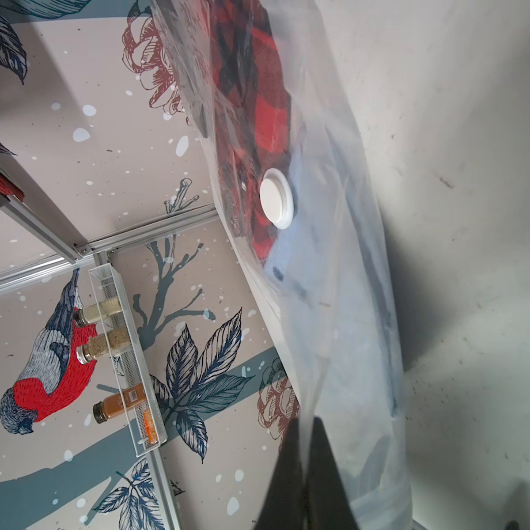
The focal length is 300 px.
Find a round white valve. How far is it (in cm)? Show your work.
Position in the image: (274, 190)
Edges: (266, 171), (286, 227)
Size in the image = sqrt((286 - 266)**2 + (227 - 171)**2) = 59 px
Actual size ~ 4.9 cm
Distance = focal length * actual size / size in the image = 300 * 4.9 / 59 = 24.9 cm
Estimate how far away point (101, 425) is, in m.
0.742
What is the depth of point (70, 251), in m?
0.793
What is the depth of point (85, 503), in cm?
68.8
